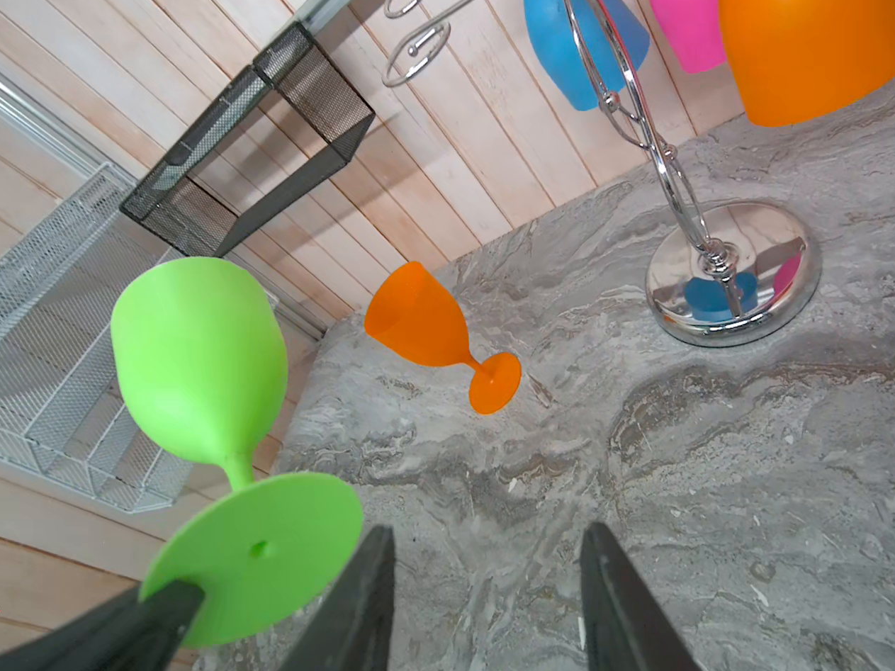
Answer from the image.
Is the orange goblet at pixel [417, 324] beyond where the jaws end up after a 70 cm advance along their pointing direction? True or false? False.
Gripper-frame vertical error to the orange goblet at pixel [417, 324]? Down by 14.9 cm.
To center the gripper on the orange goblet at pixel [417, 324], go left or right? Left.
